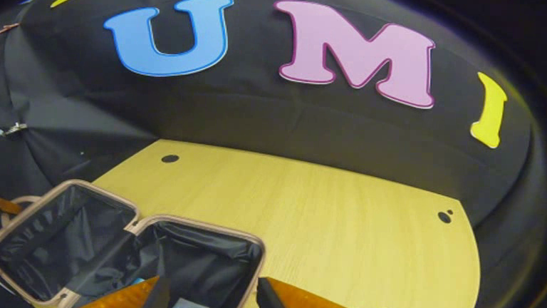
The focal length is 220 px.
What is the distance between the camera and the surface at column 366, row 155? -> 57.7cm.
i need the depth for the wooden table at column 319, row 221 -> 46.9cm.
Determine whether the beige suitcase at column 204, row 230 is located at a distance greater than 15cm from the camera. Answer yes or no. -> Yes.
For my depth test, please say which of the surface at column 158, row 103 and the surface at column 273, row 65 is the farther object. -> The surface at column 158, row 103.
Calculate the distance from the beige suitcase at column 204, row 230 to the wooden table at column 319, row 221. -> 26.8cm.
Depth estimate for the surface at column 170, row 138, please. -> 68.2cm.
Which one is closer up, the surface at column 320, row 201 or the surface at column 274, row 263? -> The surface at column 274, row 263.
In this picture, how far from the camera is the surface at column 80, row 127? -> 45.8cm.
